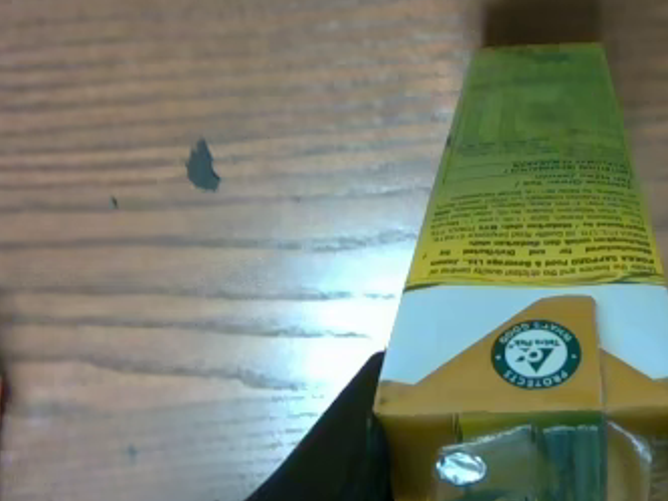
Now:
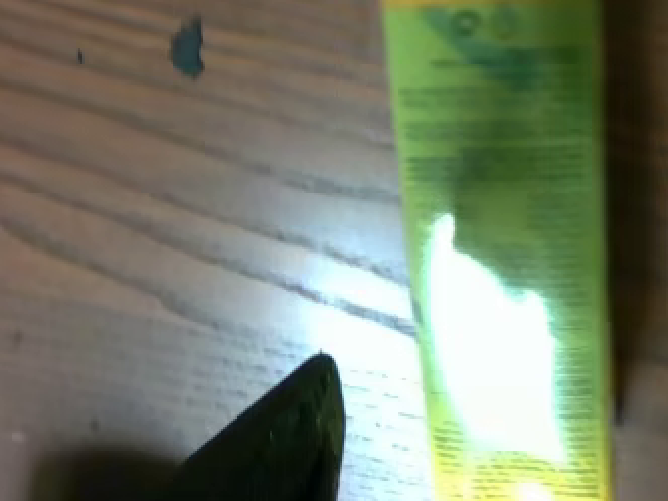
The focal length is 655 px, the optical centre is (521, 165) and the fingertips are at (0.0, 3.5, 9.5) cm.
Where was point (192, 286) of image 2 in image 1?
[264, 361]
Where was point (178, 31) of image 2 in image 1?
[188, 156]
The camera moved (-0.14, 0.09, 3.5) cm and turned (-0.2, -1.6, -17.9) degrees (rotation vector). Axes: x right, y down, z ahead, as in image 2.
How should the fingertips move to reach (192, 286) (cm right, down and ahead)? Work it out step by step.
Same point in image 1: (264, 361)
Lens distortion: small
With the camera's turn undone = (264, 361) rotated by (0.2, 1.6, 17.9) degrees = (238, 272)
Shift in x = 238 - 192 = 46 px
Pixels from centre = 238 - 521 = -283 px
Depth = (focal length * move right - pixels from centre * move ahead) / shift = (655 * (-0.14) - (-283) * 3.5) / 46 = (-91.7 - (-990.5)) / 46 = 898.8 / 46 = 19.5 cm
Right of the camera = (x - centre x) * depth / focal length = (192 - 521) * 19.5 / 655 = -9.8 cm
Down from the camera = (y - centre y) * depth / focal length = (286 - 165) * 19.5 / 655 = 3.6 cm
Offset = (right, down, depth) - fingertips = (-9.8, 3.6, 19.5) - (0.0, 3.5, 9.5) = (-9.8, 0.1, 10.0) cm
Between the fingers? no
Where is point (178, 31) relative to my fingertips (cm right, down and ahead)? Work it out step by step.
Same point in image 1: (188, 156)
Lens distortion: small
With the camera's turn undone = (188, 156) rotated by (0.2, 1.6, 17.9) degrees = (229, 56)
Shift in x = 229 - 178 = 51 px
Pixels from centre = 229 - 521 = -292 px
Depth = (focal length * move right - pixels from centre * move ahead) / shift = (655 * (-0.14) - (-292) * 3.5) / 51 = (-91.7 - (-1022)) / 51 = 930.3 / 51 = 18.2 cm
Right of the camera = (x - centre x) * depth / focal length = (178 - 521) * 18.2 / 655 = -9.5 cm
Down from the camera = (y - centre y) * depth / focal length = (31 - 165) * 18.2 / 655 = -3.7 cm
Offset = (right, down, depth) - fingertips = (-9.5, -3.7, 18.2) - (0.0, 3.5, 9.5) = (-9.5, -7.2, 8.7) cm
Between the fingers? no
